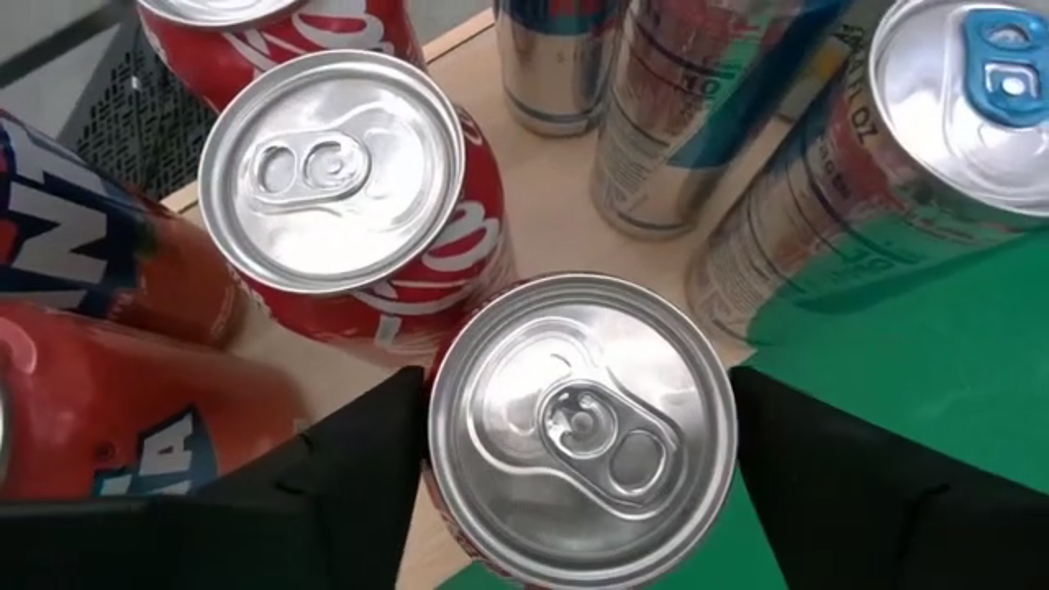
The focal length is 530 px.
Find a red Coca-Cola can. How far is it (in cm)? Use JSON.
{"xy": [220, 41], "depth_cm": 11.9}
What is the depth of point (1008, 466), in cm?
25.0
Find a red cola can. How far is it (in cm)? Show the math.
Position in the image: (351, 186)
Opposite edges: (257, 298), (459, 108)
Apparent size = sqrt((459 - 257)**2 + (298 - 108)**2) = 277 px
True size ~ 5.7 cm
Distance = focal length * true size / apparent size = 530 * 5.7 / 277 = 10.9 cm
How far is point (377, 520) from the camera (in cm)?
7.9
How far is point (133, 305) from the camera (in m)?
0.160
